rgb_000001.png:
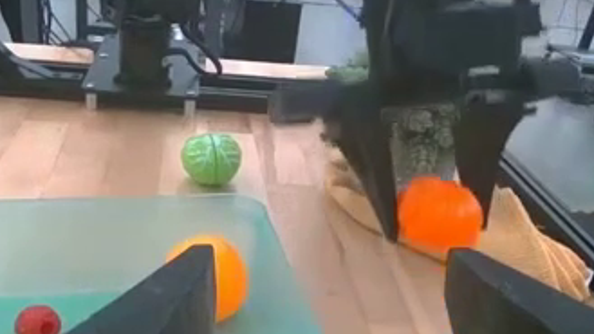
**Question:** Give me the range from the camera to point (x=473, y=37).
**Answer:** 30.3 cm

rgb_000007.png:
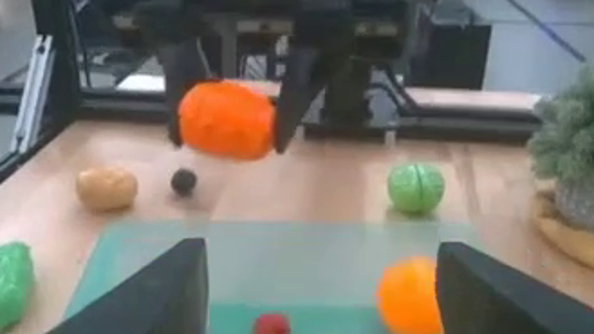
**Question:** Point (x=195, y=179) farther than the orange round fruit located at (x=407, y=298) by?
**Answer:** 19.8 cm

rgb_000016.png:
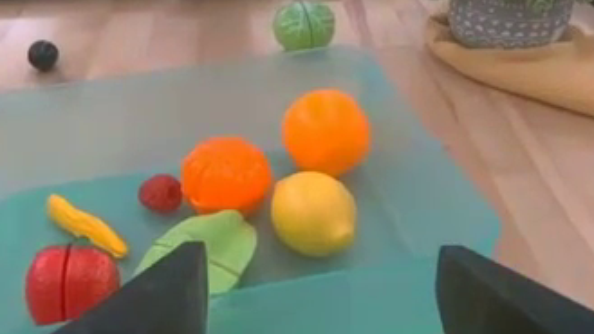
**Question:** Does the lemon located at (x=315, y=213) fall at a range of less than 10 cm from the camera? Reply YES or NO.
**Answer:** NO

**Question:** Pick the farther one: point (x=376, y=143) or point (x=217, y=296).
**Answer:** point (x=376, y=143)

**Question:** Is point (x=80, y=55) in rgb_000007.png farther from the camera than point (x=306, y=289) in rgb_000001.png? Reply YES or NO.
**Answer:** YES

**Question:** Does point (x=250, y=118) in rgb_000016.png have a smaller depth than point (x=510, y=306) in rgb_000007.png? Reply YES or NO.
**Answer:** NO

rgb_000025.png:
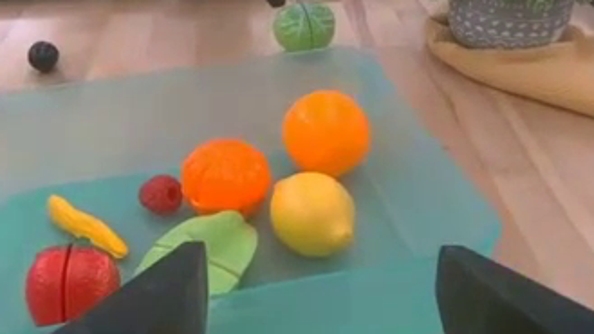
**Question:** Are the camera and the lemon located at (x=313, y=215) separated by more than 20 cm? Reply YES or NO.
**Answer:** YES

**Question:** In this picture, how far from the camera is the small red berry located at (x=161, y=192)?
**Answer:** 34.0 cm

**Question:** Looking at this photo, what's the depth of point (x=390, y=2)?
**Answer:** 60.2 cm

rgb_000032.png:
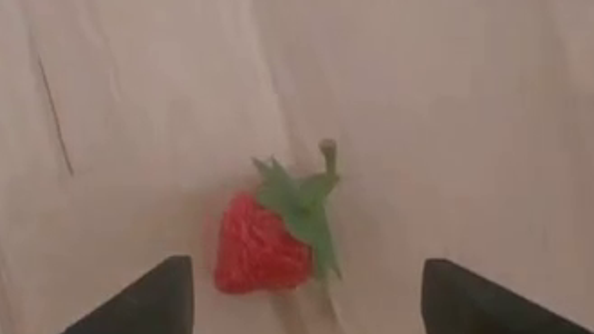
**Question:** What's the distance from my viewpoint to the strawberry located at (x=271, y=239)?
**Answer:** 15.7 cm

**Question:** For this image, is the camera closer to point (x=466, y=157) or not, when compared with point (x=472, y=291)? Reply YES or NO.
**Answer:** NO

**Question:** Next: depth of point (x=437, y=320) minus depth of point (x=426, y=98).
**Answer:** -8.2 cm

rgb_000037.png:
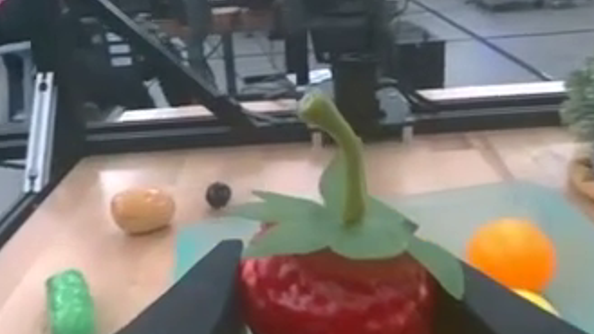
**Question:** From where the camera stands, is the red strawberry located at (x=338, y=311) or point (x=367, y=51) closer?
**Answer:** the red strawberry located at (x=338, y=311)

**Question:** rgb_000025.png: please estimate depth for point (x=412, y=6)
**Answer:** 59.3 cm

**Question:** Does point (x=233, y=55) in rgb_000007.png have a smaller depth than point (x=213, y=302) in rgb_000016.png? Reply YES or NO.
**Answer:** NO

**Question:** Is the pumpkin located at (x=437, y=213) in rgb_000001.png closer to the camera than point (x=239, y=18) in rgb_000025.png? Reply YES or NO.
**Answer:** YES

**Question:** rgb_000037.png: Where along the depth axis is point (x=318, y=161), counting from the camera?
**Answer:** 65.9 cm

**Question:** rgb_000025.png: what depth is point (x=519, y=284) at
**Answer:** 8.7 cm

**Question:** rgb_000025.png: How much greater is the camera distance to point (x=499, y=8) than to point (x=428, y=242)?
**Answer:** 12.5 cm

